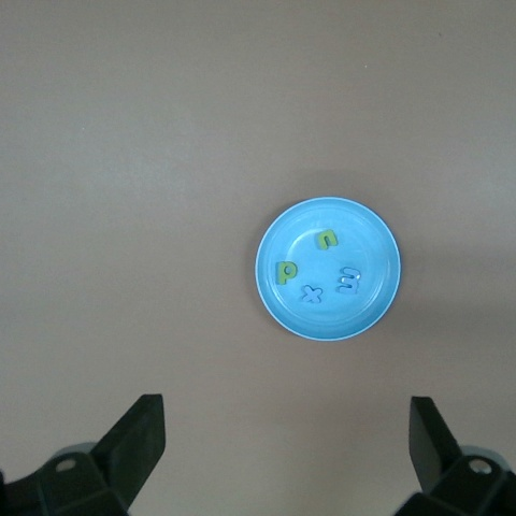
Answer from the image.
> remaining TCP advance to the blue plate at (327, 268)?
About 43.1cm, forward only.
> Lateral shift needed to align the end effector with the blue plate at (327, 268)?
Maybe 3.0cm right.
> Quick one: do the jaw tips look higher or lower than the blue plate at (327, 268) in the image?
In the image, the jaw tips appear lower than the blue plate at (327, 268).
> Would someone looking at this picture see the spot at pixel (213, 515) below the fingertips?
Yes.
